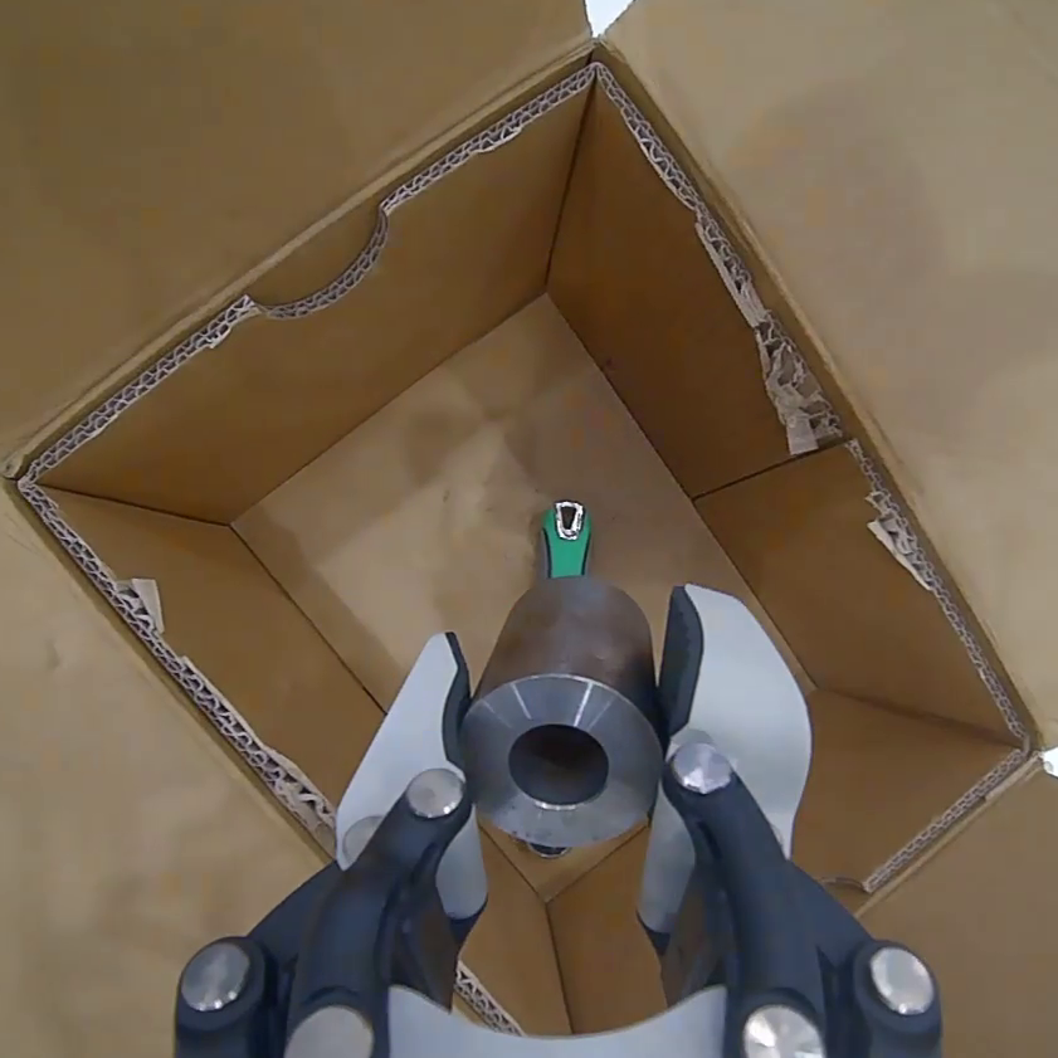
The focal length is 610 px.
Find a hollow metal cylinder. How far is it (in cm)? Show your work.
Position in the image: (561, 736)
Opposite edges: (543, 582), (575, 845)
Size in the image = √((575 - 543)² + (845 - 582)²) = 265 px
True size ≈ 5.2 cm
Depth = focal length × true size / size in the image = 610 × 5.2 / 265 = 12.0 cm
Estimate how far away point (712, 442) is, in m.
0.295
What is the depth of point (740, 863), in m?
0.077
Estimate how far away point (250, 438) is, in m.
0.260
